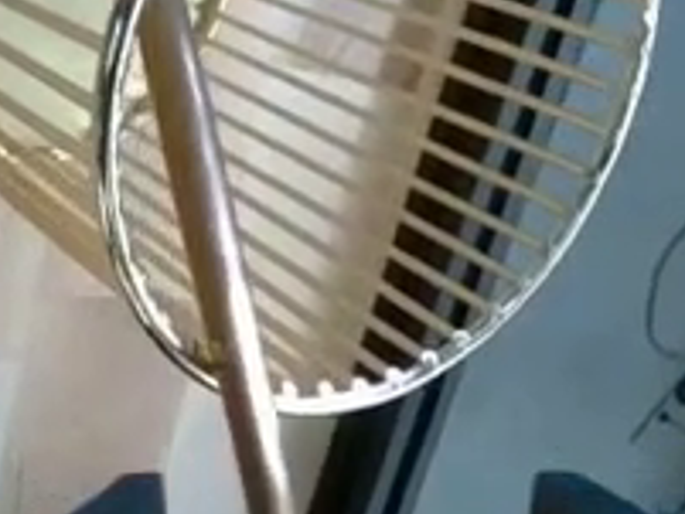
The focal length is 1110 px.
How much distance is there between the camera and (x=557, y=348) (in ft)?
6.100

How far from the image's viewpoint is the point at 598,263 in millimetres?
1841

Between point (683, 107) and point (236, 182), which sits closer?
point (236, 182)

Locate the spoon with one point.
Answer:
[226,386]

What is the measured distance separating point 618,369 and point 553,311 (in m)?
0.273

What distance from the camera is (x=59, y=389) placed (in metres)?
0.233

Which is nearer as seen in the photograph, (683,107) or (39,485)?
(39,485)

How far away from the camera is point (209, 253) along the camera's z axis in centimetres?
11.0

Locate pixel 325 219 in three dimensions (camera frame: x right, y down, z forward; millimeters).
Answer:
(-4, -8, 263)

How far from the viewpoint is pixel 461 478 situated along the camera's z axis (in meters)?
1.830

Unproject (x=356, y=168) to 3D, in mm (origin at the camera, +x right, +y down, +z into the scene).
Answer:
(3, -20, 263)

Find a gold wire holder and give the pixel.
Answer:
(444, 79)

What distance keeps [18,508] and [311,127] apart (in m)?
0.106

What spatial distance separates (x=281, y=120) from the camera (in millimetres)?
243

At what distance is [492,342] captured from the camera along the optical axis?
1745 millimetres

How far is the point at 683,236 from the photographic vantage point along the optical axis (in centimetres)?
196.5

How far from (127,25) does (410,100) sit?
17.2 centimetres

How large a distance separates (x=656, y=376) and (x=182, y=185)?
208.7cm
